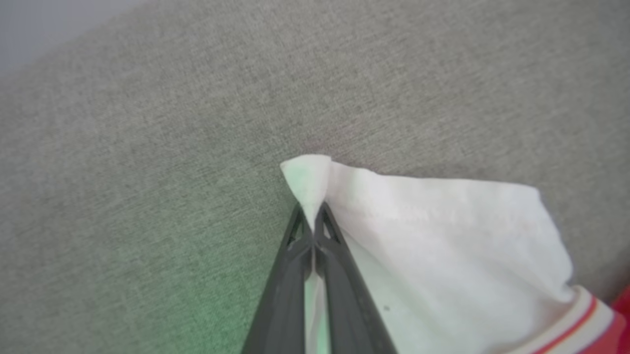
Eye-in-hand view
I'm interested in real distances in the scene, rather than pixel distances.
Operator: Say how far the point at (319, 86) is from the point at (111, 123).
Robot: 9.1 centimeters.
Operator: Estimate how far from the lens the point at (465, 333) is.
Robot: 9.3 centimeters.
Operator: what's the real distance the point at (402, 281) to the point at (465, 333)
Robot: 3.3 centimeters.
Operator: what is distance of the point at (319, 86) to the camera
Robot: 10.4 centimeters.
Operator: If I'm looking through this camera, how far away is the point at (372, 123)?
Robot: 10.3 centimeters.
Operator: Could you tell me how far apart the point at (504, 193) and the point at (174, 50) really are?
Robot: 15.6 centimeters.
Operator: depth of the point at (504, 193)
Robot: 9.9 centimeters.
